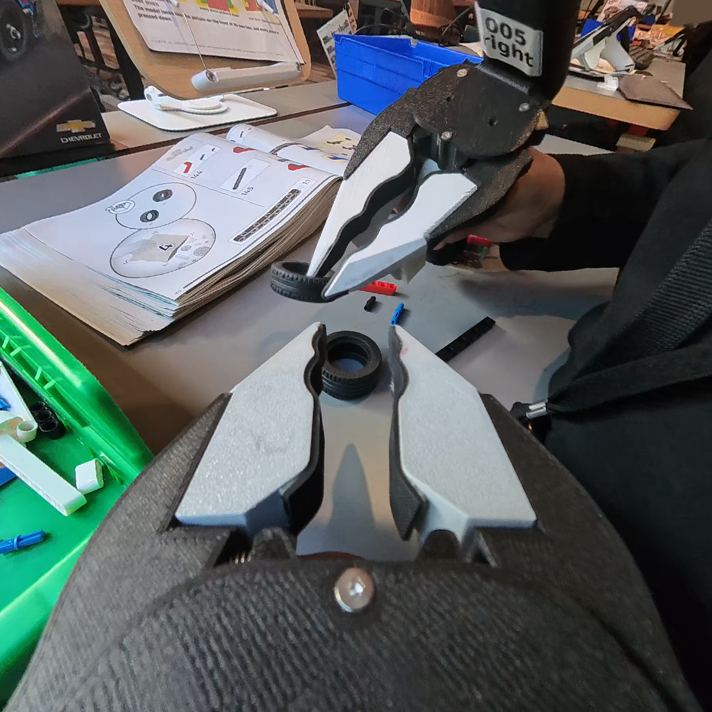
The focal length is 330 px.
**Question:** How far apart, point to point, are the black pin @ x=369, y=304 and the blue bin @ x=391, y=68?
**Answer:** 22.8 in

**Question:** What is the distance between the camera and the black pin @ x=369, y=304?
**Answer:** 10.7 in

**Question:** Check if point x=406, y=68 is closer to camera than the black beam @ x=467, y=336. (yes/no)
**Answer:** no

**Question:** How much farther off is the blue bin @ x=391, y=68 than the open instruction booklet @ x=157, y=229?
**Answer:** 11.8 in

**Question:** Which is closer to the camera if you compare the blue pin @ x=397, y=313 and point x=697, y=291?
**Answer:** point x=697, y=291

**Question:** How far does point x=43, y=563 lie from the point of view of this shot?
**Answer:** 5.5 in

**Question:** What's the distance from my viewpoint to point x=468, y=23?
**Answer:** 43.8 in

